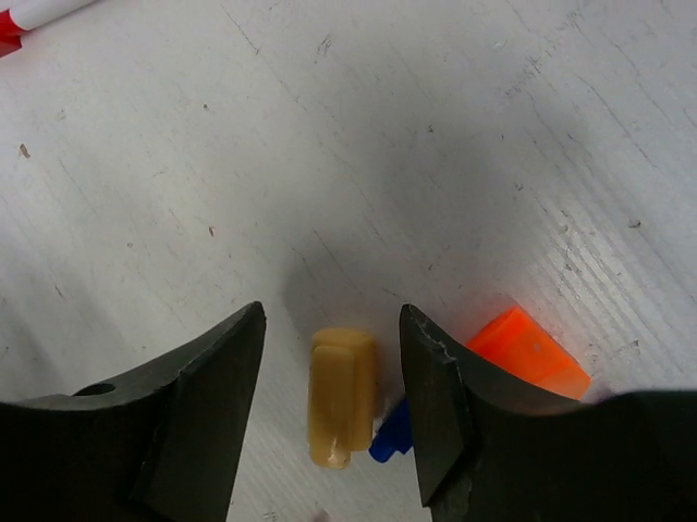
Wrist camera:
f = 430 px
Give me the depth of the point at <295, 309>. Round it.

Around 16 cm.

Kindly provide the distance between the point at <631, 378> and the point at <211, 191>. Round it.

My estimate is 16 cm.

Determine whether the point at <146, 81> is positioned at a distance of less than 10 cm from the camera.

Nope

